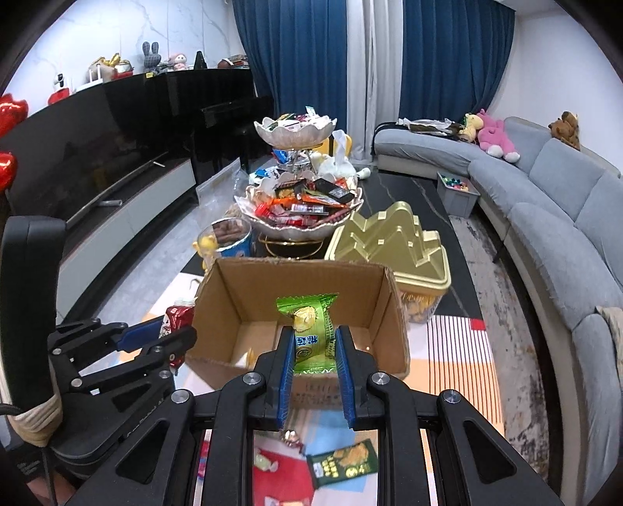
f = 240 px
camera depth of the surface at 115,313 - 90 cm
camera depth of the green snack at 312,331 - 11 cm
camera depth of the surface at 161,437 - 5 cm
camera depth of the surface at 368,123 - 208 cm
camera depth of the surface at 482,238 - 127 cm
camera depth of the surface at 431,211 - 70 cm
